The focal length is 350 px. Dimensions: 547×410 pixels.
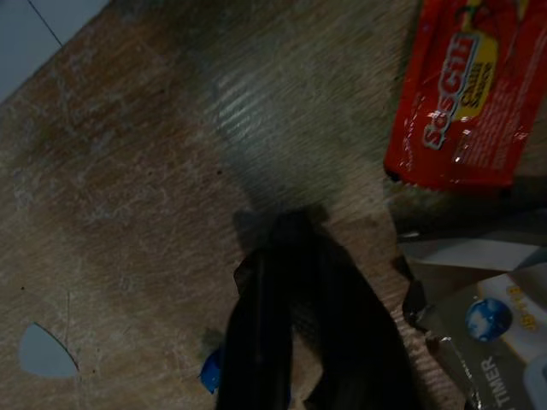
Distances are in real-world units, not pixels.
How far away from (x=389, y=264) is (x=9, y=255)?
157 mm

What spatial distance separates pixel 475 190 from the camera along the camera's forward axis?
0.090 m

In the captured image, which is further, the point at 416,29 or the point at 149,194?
the point at 149,194

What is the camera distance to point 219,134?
107 millimetres

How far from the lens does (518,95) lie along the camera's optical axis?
81mm

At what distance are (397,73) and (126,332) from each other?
14.2cm

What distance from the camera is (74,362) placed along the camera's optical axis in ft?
0.522

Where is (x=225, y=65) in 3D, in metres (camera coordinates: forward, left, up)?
(0.100, 0.014, 0.040)

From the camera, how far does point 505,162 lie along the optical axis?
8.6 cm

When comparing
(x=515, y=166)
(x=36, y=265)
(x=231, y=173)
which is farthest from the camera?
(x=36, y=265)

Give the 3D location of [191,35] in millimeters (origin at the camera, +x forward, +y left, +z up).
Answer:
(99, 23, 49)

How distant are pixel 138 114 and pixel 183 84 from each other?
1.9 cm

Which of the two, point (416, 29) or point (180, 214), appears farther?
point (180, 214)

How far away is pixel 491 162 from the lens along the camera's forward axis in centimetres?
8.6

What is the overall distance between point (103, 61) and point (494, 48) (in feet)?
0.359

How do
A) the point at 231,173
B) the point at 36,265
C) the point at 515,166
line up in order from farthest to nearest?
1. the point at 36,265
2. the point at 231,173
3. the point at 515,166

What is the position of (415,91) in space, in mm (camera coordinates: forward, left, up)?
(87, -37, 28)

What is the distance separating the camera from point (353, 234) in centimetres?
10.8

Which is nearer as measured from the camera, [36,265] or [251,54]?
[251,54]

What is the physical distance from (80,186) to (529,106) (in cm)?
14.1

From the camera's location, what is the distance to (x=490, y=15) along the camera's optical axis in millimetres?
78

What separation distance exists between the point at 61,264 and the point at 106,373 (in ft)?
0.182

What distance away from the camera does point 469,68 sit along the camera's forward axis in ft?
0.267
